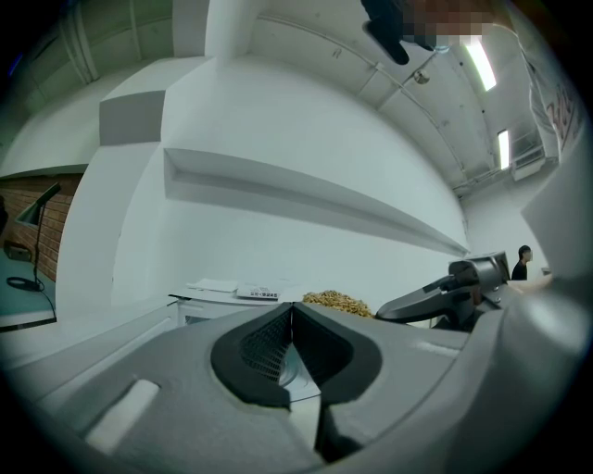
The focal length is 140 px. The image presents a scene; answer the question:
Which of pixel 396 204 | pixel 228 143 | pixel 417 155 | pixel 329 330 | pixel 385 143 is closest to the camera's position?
pixel 329 330

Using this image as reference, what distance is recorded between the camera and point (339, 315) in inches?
3.34

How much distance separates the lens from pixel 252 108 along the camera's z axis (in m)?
0.569

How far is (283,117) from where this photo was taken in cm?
62.6

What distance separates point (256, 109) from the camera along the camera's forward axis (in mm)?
576

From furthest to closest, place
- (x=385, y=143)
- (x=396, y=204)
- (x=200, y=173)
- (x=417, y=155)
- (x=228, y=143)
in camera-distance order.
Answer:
(x=417, y=155) → (x=385, y=143) → (x=396, y=204) → (x=200, y=173) → (x=228, y=143)

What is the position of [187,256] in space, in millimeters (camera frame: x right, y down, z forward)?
(-437, 89, 481)

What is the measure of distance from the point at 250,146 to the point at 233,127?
147mm

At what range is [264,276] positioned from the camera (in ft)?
1.898

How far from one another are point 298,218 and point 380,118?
1775 millimetres

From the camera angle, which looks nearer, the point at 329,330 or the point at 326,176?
the point at 329,330

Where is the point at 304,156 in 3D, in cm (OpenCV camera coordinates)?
(4.0, -36.0, 59.2)

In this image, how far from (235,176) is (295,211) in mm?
334

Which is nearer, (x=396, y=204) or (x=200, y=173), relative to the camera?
(x=200, y=173)

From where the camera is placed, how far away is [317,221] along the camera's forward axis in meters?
0.730

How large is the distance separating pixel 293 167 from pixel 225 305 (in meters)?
0.547

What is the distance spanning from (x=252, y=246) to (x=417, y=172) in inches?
70.57

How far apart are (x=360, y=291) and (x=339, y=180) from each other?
630 millimetres

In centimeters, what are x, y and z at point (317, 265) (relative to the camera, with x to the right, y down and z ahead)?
(10.7, 15.0, 67.9)

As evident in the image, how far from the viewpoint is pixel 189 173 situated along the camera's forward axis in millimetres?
543

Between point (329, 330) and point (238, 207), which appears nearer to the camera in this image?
point (329, 330)

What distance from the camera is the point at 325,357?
2.59 inches

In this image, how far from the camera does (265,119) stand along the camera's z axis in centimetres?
57.7
